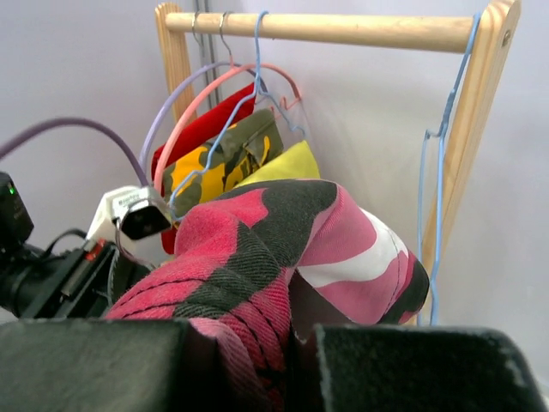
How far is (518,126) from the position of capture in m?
0.47

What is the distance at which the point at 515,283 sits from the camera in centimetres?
56.5

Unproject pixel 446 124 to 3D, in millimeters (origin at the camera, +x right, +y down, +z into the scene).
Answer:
(161, -78, 312)

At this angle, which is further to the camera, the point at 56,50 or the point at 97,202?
the point at 97,202

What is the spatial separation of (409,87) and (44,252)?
55.2 cm

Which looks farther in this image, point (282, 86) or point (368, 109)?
point (282, 86)

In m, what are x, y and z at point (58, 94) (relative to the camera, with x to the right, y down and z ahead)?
(-0.410, -0.217, 0.632)

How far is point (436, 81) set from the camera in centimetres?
51.9

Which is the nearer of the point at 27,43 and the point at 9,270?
the point at 9,270

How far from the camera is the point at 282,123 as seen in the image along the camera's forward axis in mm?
745

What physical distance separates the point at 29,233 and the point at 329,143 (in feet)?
1.84

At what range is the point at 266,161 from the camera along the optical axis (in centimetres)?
58.0

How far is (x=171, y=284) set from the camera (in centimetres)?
7.0

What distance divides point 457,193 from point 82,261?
13.95 inches

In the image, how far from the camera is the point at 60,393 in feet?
0.10

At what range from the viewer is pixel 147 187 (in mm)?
304

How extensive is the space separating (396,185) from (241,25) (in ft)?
1.30
